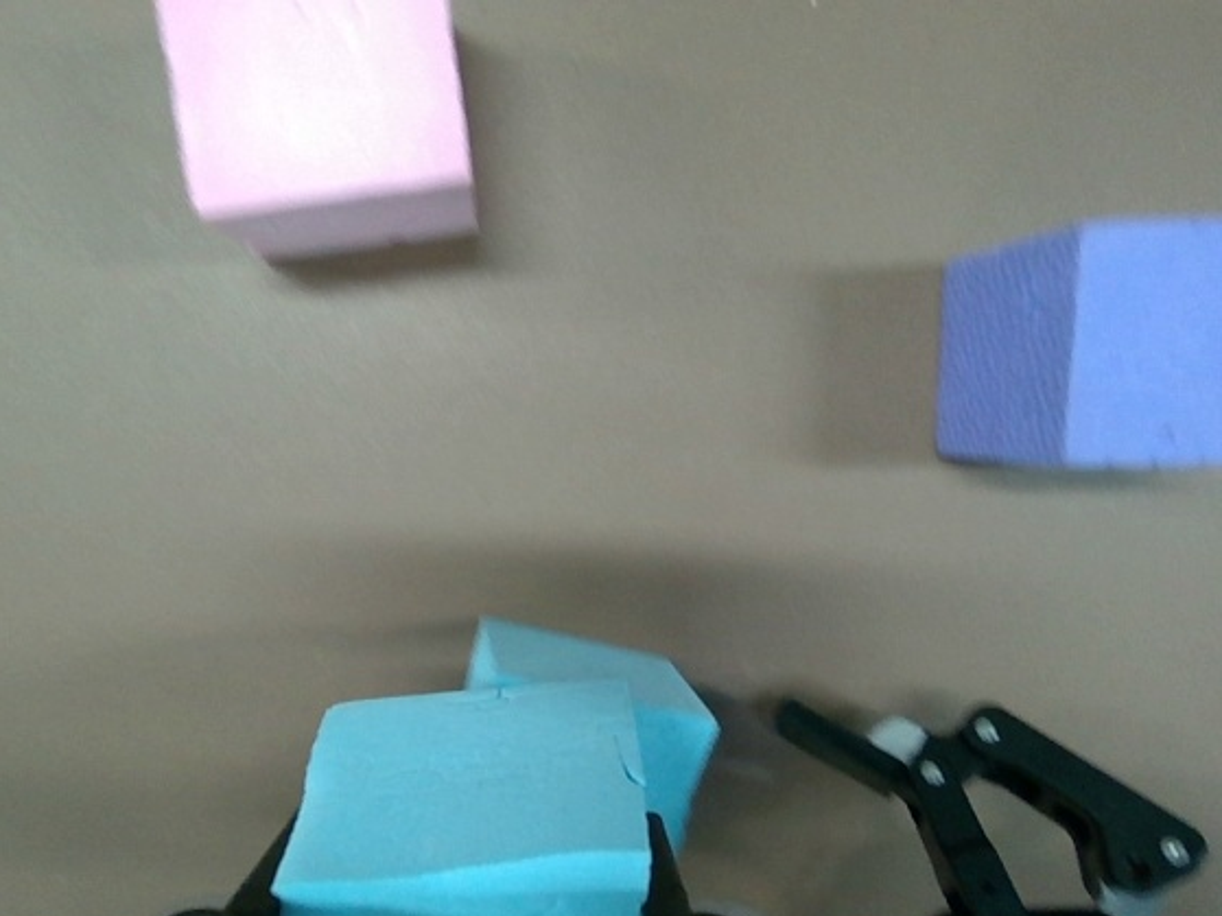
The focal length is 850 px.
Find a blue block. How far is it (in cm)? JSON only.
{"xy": [1083, 329], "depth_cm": 20.0}
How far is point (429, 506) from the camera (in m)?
0.258
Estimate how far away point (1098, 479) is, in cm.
26.9
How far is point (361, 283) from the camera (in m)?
0.247
